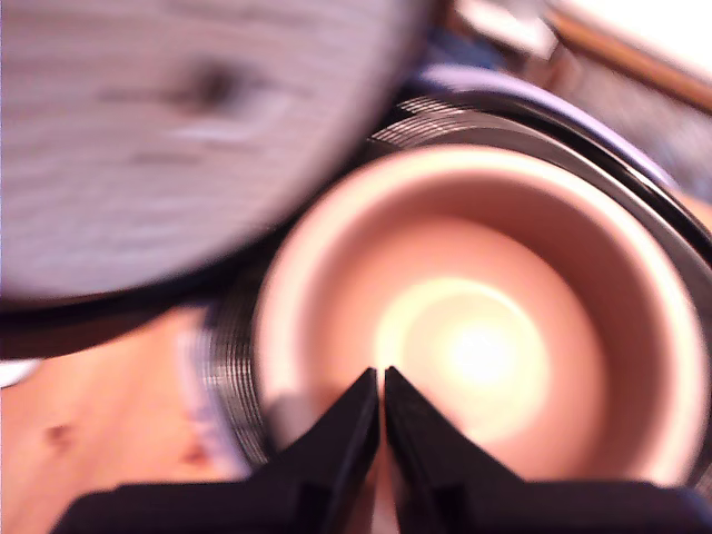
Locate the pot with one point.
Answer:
(480,333)

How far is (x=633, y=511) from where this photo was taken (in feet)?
0.173

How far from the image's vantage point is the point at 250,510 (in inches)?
2.17

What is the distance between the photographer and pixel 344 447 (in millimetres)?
90

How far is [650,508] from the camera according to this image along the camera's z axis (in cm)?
5.3

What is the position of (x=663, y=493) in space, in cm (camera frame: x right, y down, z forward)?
(3.2, 2.4, 5.4)

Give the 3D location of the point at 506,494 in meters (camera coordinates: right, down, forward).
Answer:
(0.016, 0.025, 0.055)

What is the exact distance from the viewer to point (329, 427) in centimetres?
9.7

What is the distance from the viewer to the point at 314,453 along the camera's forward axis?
8.8 centimetres

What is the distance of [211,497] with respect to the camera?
5.7 cm

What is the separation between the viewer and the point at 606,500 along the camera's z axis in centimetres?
5.4
